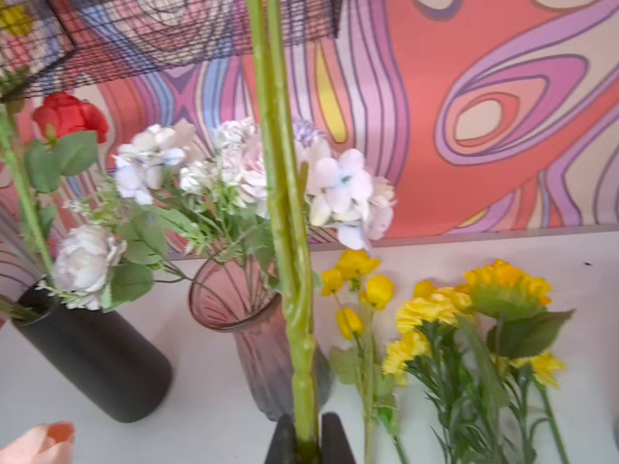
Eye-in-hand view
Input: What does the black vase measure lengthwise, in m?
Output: Around 0.220 m
